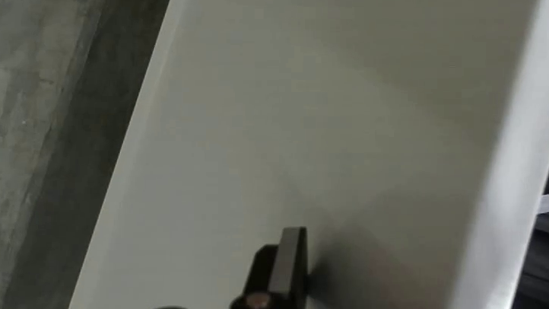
Check whether the distance from the camera to pixel (x=23, y=261) is below 46 cm. Reply YES or NO.
NO
Need depth of pixel (x=142, y=52) from the camera. No need to be exact.
Maybe 108 cm.
What distance is there between pixel (x=61, y=295) and pixel (x=23, y=261)? No need to be exact.
approx 10 cm
